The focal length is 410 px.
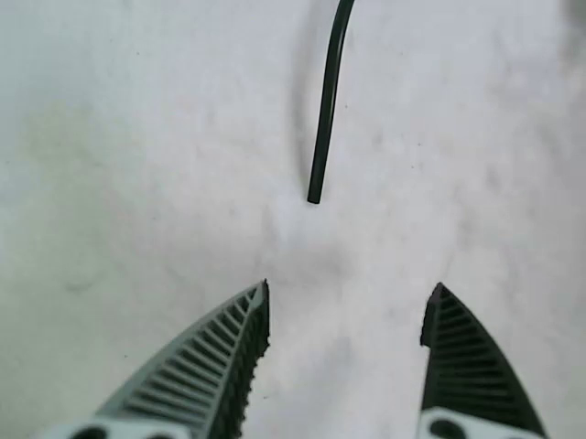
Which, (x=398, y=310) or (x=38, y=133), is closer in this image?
(x=398, y=310)

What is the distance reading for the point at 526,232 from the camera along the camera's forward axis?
0.154 meters

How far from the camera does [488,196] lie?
0.157m

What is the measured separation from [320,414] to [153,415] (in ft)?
0.302

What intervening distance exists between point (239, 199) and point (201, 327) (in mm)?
73

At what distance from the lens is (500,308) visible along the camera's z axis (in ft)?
0.500

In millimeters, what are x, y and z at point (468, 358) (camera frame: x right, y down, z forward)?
(39, 31, 93)

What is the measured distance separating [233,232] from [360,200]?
5.2 centimetres

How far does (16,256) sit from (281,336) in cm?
11.5

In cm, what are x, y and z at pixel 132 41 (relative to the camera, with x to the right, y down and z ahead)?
(-6.9, -7.6, 17.7)

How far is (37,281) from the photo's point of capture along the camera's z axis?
17.1 cm

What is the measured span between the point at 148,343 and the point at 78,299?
0.035 meters

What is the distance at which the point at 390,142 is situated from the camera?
16.3cm

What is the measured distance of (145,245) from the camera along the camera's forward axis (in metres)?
0.168

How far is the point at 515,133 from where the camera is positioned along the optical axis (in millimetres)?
158

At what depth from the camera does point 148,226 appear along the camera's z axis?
168 mm

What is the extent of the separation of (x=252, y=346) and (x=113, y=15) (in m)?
0.157

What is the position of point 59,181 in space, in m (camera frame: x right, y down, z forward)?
(-0.098, -0.016, 0.174)

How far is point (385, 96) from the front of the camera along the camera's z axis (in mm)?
165
